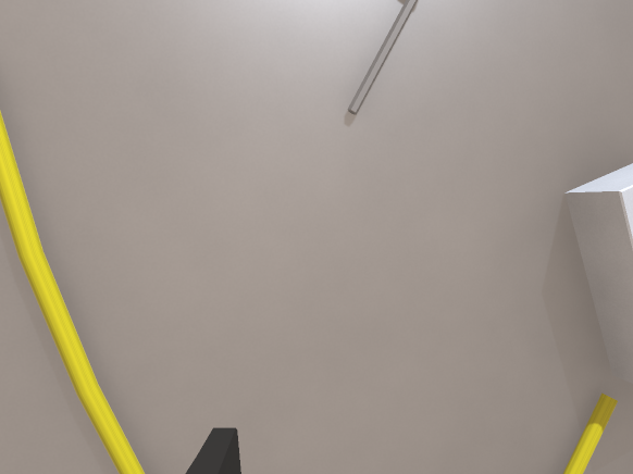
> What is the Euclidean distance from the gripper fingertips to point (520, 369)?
~9 centimetres.
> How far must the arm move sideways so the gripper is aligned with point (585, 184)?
Right by 7 centimetres.
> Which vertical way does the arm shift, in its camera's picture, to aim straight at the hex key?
Up.
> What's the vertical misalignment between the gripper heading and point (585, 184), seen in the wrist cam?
Up by 5 centimetres.
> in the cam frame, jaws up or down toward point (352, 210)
Up.
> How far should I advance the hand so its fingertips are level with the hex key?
~8 centimetres.
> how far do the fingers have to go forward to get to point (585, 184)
~10 centimetres.
